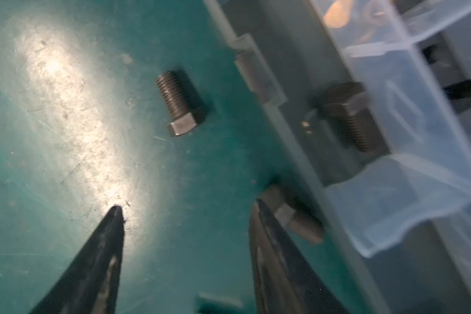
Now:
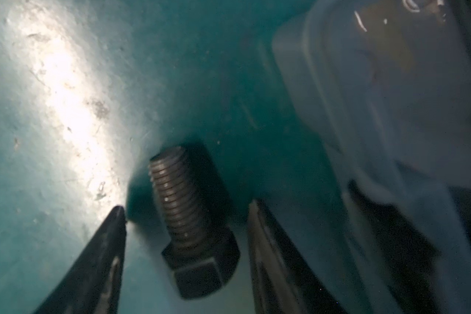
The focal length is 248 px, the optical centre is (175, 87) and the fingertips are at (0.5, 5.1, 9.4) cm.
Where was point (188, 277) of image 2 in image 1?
[179, 124]
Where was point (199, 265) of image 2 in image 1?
[183, 118]
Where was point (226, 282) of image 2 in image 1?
[198, 124]
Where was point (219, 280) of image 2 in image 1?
[195, 122]
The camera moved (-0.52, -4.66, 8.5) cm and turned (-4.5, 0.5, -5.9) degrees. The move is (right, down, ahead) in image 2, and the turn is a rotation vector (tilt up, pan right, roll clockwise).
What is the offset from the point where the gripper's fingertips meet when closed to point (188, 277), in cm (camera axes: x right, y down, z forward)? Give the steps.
Match in image 1: (179, 124)
Lens distortion: small
Corrected for the turn = (179, 124) rotated by (4.5, -0.5, 5.9) degrees = (174, 104)
Parallax in y = 104 - 277 = -173 px
Pixels from centre = 104 - 87 = 17 px
Depth = (focal length × move down - pixels from centre × move ahead) / parallax = (248 × (-4.66) - 17 × 8.5) / (-173) = (-1155.68 - 144.5) / (-173) = -1300.18 / (-173) = 7.5 cm
Right of the camera ≈ 0.4 cm
Down from the camera ≈ 5.4 cm
Offset = (right, down, depth) - fingertips = (0.4, 5.4, 7.5) - (0.5, 5.1, 9.4) = (-0.1, 0.3, -1.9) cm
Would closing now pinch that exact spot? yes
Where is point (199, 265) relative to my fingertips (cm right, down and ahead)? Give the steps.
Match in image 1: (183, 118)
Lens distortion: small
Corrected for the turn = (183, 118) rotated by (4.5, -0.5, 5.9) degrees = (179, 99)
Parallax in y = 99 - 265 = -166 px
Pixels from centre = 99 - 87 = 12 px
Depth = (focal length × move down - pixels from centre × move ahead) / parallax = (248 × (-4.66) - 12 × 8.5) / (-166) = (-1155.68 - 102) / (-166) = -1257.68 / (-166) = 7.6 cm
Right of the camera ≈ 0.7 cm
Down from the camera ≈ 5.1 cm
Offset = (right, down, depth) - fingertips = (0.7, 5.1, 7.6) - (0.5, 5.1, 9.4) = (0.2, 0.0, -1.8) cm
Would closing now pinch that exact spot? yes
